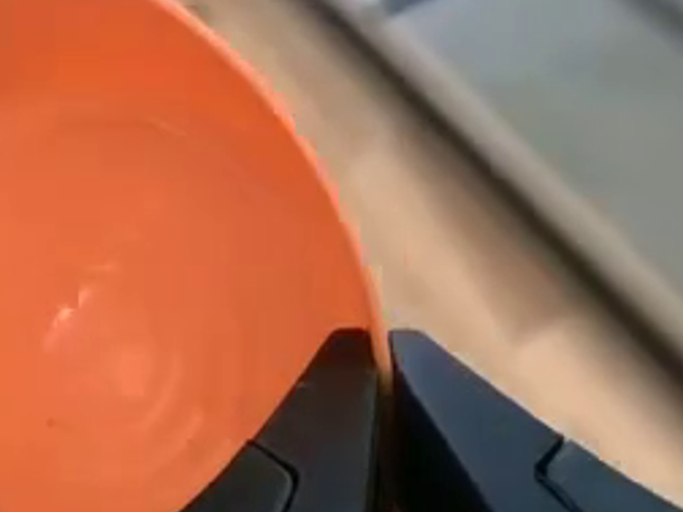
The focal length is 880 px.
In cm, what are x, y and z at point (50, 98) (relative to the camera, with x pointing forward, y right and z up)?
(15.1, -5.1, 2.7)

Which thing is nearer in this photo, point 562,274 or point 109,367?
point 109,367

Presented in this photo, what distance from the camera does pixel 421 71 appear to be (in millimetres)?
627

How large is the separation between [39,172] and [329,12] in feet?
1.780

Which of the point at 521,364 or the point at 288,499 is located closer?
the point at 288,499

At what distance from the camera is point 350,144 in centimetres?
60.2

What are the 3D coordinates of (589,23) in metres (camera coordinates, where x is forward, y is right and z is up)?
(1.900, 0.533, 0.503)

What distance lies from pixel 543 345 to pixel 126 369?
384mm

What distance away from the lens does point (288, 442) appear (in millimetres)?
76

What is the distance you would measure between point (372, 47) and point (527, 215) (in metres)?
0.178

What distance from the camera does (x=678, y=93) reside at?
1.777 metres

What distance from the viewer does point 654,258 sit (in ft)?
5.089

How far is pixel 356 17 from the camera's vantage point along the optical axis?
2.155 feet

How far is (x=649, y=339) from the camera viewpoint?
506mm

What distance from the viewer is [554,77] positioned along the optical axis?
180.9cm

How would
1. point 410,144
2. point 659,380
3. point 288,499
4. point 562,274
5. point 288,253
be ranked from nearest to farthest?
1. point 288,499
2. point 288,253
3. point 659,380
4. point 562,274
5. point 410,144

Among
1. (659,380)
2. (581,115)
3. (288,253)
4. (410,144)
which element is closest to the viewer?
(288,253)

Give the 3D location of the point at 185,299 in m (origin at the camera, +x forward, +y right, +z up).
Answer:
(0.157, -0.028, -0.008)

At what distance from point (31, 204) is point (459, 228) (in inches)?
16.58

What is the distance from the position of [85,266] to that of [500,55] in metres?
1.782

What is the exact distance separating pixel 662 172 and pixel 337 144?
1223 mm

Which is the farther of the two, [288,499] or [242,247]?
[242,247]

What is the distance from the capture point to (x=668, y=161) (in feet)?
5.499
